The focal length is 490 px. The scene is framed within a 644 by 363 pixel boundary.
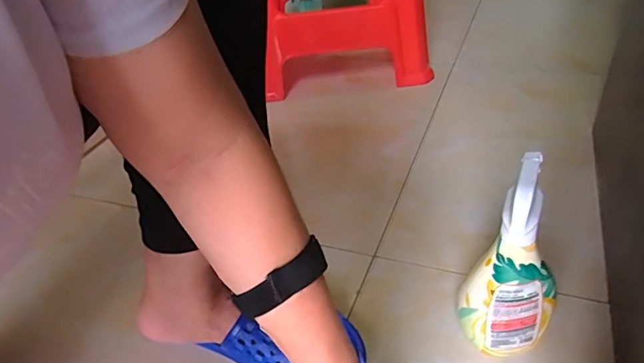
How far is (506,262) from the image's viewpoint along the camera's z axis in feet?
1.465

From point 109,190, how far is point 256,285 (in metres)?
0.535

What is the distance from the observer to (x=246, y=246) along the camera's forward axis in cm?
31.9

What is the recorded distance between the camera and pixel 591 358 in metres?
0.491

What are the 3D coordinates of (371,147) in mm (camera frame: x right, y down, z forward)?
(85, -58, 846)

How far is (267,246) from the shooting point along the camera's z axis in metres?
0.320

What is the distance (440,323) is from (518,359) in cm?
8.5

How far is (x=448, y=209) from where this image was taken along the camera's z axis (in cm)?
67.6

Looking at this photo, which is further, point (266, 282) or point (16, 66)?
point (266, 282)

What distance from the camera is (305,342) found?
0.344 metres

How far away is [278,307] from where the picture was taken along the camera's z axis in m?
0.339

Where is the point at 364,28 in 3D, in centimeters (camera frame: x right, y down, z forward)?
(9.2, -32.9, 105.6)

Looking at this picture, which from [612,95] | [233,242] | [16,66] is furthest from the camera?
[612,95]

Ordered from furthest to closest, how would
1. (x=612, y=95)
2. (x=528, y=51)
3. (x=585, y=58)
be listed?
(x=528, y=51) > (x=585, y=58) > (x=612, y=95)

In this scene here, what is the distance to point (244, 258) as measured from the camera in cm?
32.4

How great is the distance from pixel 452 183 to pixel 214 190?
47.8cm

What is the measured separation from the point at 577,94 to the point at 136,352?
0.825m

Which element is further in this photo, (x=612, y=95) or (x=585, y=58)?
(x=585, y=58)

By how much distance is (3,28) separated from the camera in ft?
0.562

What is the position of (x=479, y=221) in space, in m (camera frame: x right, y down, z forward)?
(0.207, 0.052, 0.642)

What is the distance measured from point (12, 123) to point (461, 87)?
0.967 metres

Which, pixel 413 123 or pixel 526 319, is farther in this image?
pixel 413 123

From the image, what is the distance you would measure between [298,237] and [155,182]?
102 millimetres
